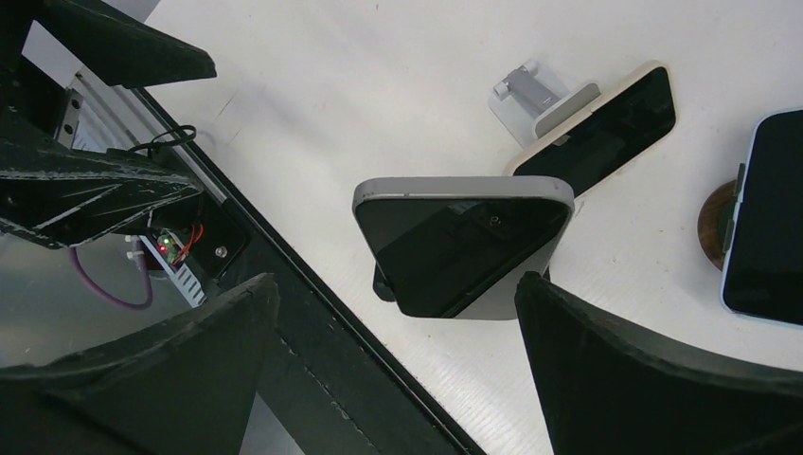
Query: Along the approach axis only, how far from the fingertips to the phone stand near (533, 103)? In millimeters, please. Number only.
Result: 241
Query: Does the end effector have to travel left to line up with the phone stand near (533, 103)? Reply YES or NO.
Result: NO
